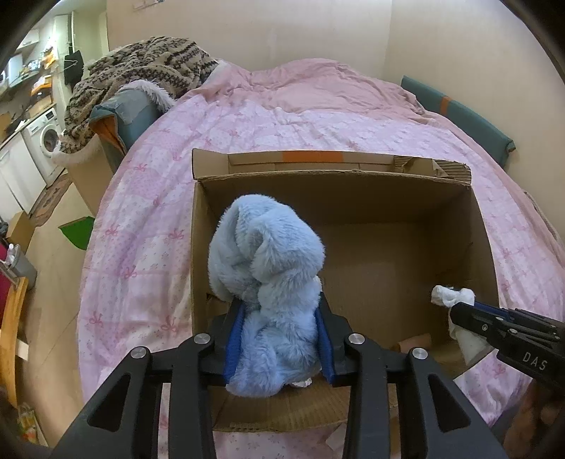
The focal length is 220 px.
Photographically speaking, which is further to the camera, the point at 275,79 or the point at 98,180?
the point at 275,79

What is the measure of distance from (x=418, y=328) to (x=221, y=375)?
9.89 inches

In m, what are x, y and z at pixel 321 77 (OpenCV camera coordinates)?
(0.254, -0.990, 1.037)

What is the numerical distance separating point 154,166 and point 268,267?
1.178 feet

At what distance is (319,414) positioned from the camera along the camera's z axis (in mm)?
116

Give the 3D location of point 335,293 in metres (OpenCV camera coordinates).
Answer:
(0.061, 0.058, 0.228)

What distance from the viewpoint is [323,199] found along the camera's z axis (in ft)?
0.635

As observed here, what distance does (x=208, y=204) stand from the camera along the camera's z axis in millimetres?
171

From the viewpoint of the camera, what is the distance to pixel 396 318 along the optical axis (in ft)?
0.715

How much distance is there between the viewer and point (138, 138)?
13.97 inches

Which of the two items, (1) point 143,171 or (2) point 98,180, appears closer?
(1) point 143,171

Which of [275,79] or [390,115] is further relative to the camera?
[275,79]

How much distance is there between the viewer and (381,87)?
3.119 ft

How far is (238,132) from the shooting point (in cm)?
50.9

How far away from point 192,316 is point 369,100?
123.3 centimetres

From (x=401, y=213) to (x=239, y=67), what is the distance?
1.378 metres

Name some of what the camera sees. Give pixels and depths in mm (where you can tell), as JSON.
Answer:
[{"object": "fluffy blue plush", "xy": [267, 261], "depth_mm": 88}, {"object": "cardboard box", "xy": [480, 226]}, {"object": "pink quilt", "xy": [148, 226], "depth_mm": 288}]

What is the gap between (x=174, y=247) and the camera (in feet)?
0.908
